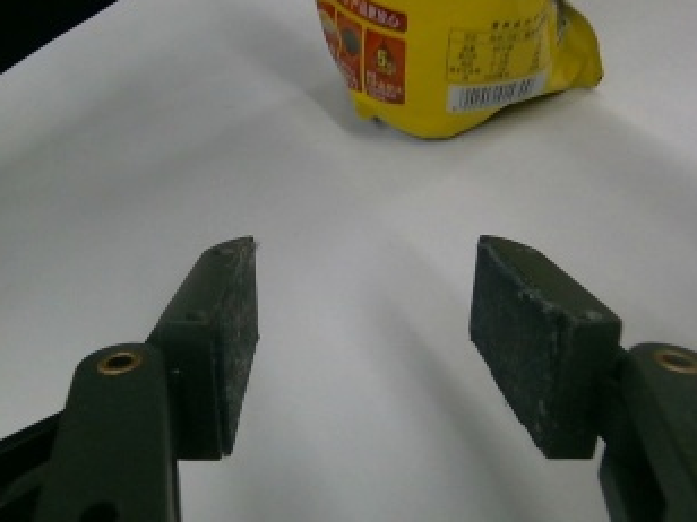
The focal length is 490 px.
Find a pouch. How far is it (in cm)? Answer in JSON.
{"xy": [460, 48], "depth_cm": 15.1}
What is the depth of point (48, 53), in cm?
34.8
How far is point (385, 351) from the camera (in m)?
0.152
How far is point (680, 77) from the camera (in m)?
0.176
